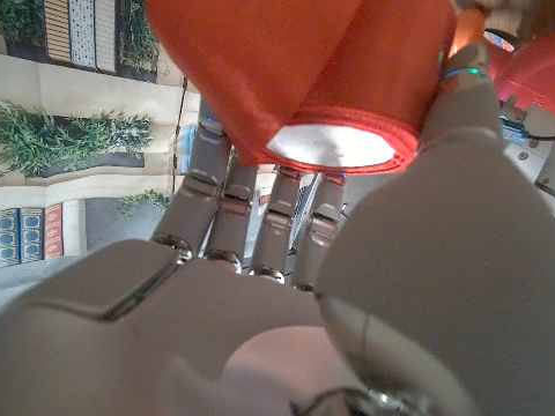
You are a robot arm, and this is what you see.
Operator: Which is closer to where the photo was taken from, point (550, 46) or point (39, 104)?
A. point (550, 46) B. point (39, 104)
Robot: A
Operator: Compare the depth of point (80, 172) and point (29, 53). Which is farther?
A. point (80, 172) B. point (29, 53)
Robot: A
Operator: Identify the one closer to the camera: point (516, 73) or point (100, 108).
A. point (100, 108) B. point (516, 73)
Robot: B
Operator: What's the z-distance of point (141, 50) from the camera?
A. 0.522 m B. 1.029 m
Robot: A
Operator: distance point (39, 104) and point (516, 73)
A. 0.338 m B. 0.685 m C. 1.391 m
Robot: B
